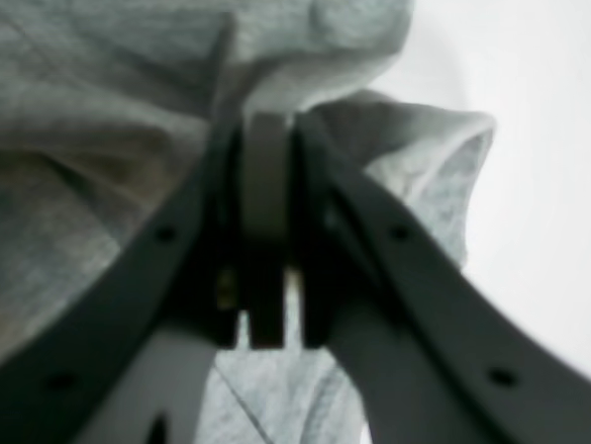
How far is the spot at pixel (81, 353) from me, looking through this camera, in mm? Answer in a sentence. Seen from the camera, the spot at pixel (81, 353) lies at a depth of 63 millimetres.
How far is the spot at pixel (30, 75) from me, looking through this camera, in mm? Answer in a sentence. Seen from the camera, the spot at pixel (30, 75) lies at a depth of 138 millimetres.
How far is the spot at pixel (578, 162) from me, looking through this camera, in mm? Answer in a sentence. Seen from the camera, the spot at pixel (578, 162) lies at a depth of 251 millimetres.
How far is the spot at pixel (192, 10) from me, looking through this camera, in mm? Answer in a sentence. Seen from the camera, the spot at pixel (192, 10) lies at a depth of 151 millimetres.
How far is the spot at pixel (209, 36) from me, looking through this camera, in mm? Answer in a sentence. Seen from the camera, the spot at pixel (209, 36) lies at a depth of 153 millimetres.
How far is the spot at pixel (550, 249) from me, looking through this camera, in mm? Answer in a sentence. Seen from the camera, the spot at pixel (550, 249) lies at a depth of 260 millimetres.
